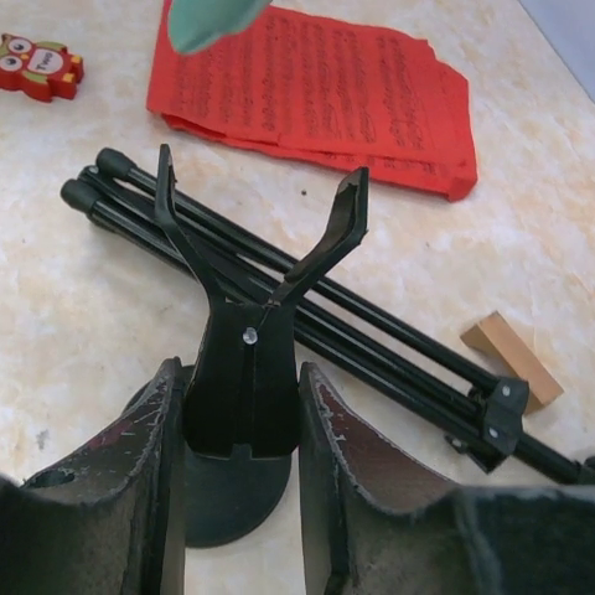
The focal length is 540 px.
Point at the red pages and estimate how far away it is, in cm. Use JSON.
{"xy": [322, 99], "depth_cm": 51.5}
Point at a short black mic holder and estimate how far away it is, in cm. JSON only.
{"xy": [251, 316], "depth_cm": 14.0}
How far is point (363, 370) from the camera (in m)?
0.332
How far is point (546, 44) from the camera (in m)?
0.662
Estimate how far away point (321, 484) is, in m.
0.080
